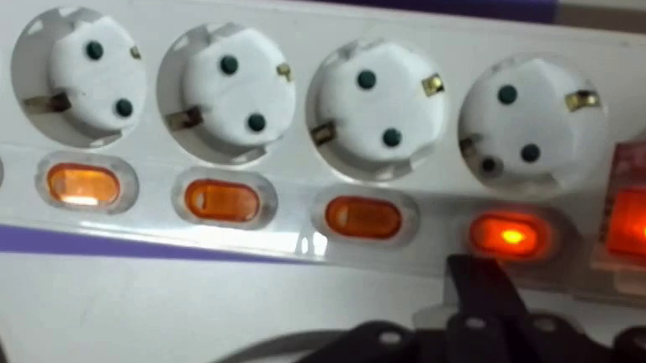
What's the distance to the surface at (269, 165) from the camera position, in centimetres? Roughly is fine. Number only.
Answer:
18
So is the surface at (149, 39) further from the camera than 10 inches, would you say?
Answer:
Nope.
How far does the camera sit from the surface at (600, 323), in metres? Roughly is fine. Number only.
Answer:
0.21
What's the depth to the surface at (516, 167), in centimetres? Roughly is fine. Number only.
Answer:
18
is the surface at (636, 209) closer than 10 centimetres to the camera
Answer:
Nope.
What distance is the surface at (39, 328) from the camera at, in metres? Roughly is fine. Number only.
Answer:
0.24
